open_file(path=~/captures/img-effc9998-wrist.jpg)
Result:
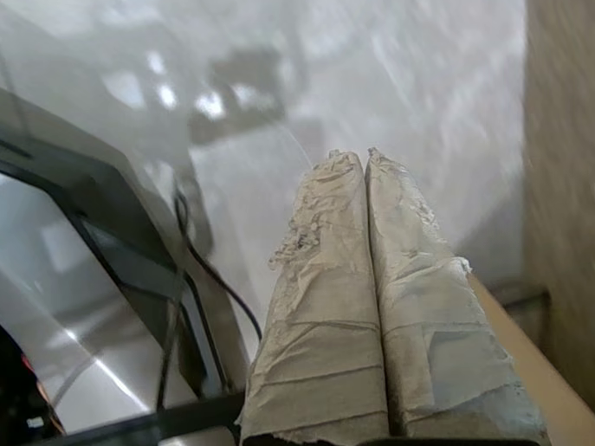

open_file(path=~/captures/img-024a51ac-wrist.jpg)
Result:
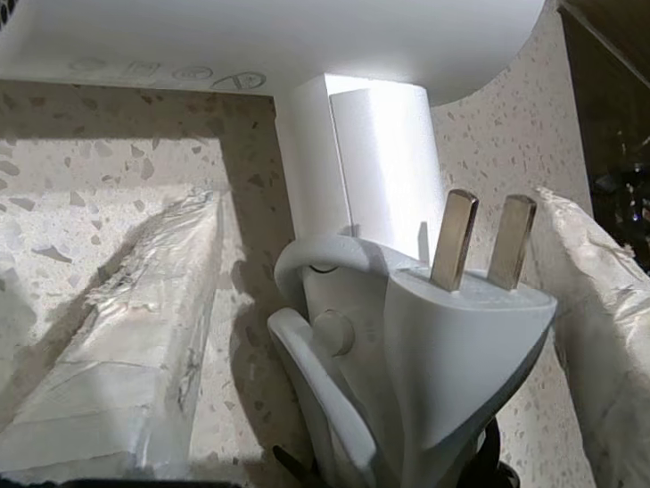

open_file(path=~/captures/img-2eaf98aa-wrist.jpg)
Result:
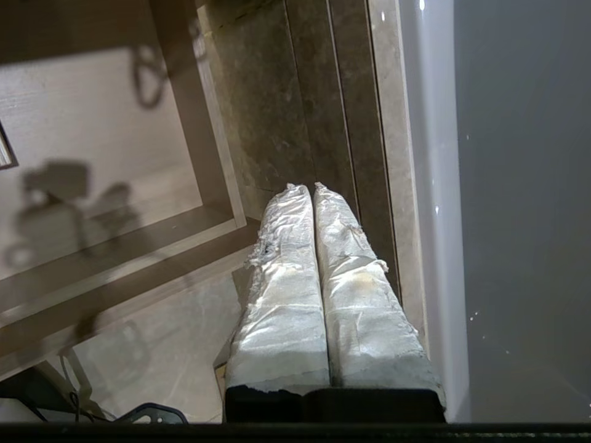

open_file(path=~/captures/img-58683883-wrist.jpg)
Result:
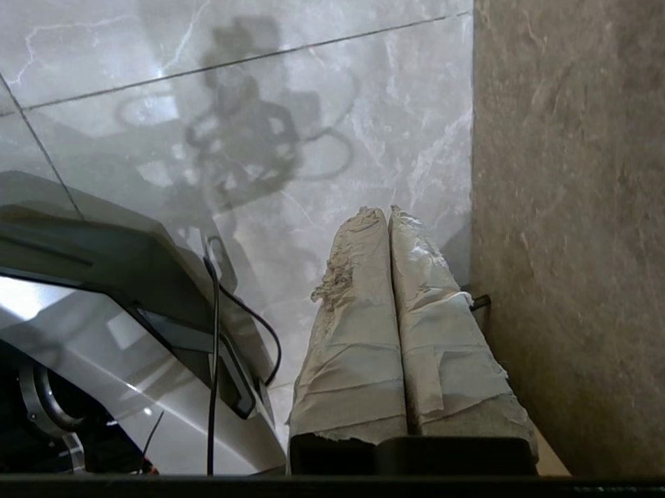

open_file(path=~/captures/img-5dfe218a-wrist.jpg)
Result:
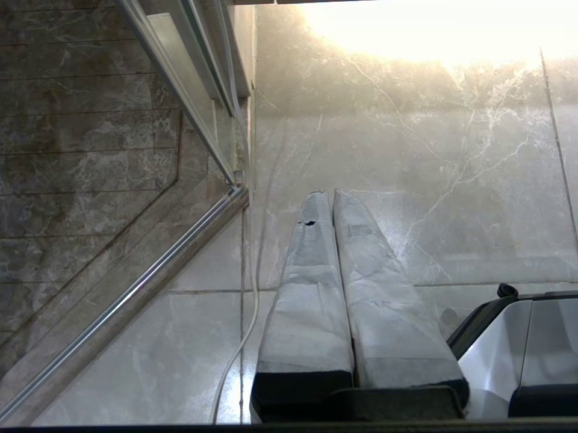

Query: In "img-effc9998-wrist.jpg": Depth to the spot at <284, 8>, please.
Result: 56.8 cm
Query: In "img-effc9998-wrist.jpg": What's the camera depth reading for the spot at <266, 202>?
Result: 67.0 cm
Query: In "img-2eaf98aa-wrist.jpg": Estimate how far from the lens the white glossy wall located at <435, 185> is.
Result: 50.9 cm
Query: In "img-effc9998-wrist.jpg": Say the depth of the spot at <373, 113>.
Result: 64.4 cm
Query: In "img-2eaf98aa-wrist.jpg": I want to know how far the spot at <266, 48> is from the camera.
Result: 58.9 cm
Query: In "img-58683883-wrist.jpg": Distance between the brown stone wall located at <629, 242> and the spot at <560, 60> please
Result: 19.9 cm
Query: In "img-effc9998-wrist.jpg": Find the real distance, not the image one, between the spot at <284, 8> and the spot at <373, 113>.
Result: 15.7 cm
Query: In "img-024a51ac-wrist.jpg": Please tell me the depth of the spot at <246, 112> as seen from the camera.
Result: 22.9 cm
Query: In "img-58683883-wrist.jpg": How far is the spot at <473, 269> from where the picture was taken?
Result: 80.8 cm
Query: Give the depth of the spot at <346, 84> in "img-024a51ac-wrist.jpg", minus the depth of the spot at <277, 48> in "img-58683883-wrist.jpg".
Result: -35.9 cm
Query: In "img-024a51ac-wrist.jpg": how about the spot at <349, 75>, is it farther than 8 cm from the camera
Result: yes
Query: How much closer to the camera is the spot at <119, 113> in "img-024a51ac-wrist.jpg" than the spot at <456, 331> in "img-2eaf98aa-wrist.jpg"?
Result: 40.8 cm
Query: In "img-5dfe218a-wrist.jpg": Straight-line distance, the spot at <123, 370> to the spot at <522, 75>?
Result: 88.5 cm
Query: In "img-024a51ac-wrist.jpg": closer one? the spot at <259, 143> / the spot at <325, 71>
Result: the spot at <325, 71>
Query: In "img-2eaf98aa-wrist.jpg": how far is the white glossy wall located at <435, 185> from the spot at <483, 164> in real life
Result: 6.0 cm
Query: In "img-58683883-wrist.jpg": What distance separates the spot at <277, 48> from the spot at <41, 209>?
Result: 35.4 cm
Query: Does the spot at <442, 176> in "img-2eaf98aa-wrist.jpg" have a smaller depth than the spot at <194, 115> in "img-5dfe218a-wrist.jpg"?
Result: no
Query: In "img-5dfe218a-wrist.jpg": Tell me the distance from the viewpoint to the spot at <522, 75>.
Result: 73.6 cm
